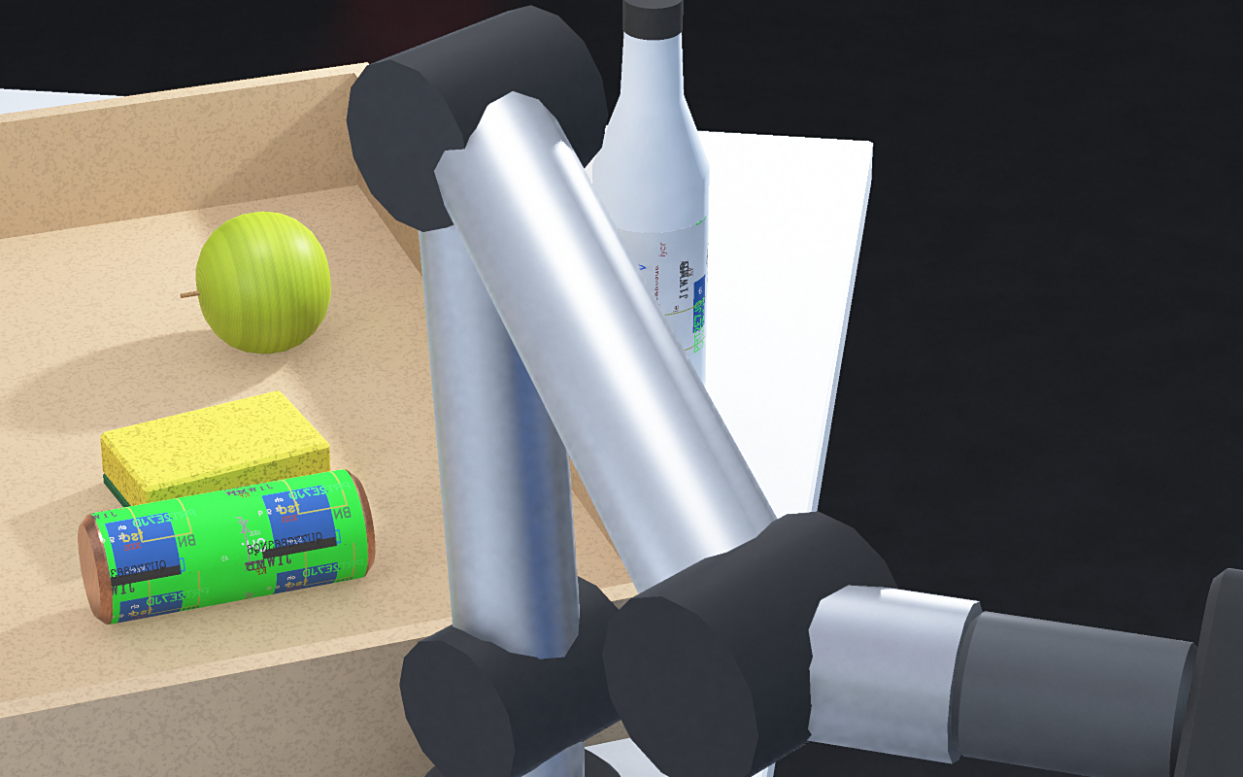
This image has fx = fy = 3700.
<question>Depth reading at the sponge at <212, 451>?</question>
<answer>6.0 ft from the camera.</answer>
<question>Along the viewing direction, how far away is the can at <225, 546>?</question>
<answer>Roughly 5.7 ft.</answer>
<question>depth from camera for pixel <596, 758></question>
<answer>Close to 5.3 ft.</answer>
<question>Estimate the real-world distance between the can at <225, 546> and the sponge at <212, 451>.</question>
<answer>It's about 0.4 ft.</answer>
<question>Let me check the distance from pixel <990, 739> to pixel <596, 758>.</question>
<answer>Just about 1.5 ft.</answer>
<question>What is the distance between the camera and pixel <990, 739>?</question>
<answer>Around 3.9 ft.</answer>
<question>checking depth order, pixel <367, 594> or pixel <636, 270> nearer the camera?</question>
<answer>Pixel <636, 270> is nearer the lens.</answer>
